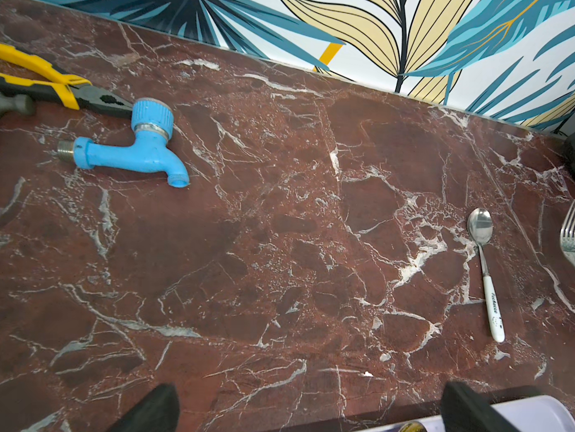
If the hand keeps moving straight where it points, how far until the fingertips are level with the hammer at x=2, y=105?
22.0 centimeters

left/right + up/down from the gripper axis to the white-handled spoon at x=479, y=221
25.0 centimeters right / 7.8 centimeters down

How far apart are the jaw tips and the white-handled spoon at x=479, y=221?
40.8 centimeters

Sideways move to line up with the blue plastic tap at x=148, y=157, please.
15.6 centimeters left

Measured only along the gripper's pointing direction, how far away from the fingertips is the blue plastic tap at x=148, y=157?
21.2 centimeters

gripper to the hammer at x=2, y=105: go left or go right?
left

